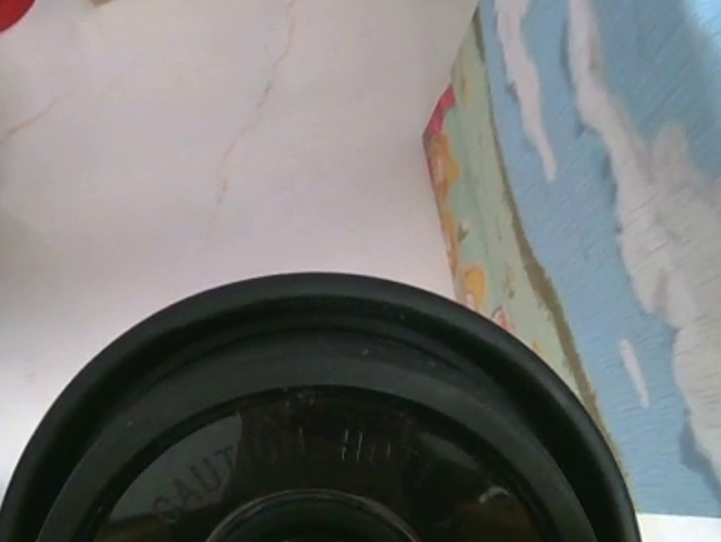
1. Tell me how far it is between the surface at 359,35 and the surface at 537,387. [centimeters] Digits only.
37.4
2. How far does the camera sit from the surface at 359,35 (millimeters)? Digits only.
436
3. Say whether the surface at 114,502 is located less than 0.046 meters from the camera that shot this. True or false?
False.
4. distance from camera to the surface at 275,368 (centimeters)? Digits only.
7.9
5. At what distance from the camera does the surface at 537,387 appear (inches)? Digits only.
3.8
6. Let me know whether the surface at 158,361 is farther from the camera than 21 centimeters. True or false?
False.
